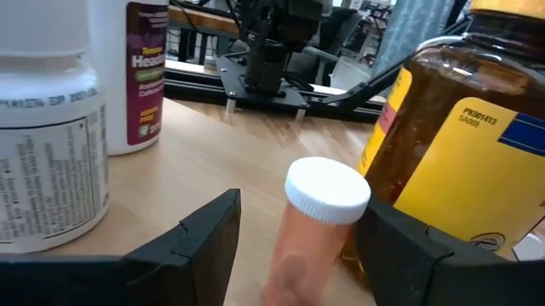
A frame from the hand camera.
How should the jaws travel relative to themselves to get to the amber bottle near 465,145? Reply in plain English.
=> About 0.05 m right, 0.03 m up and 0.01 m back.
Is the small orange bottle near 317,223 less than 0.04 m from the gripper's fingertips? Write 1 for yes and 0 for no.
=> 1
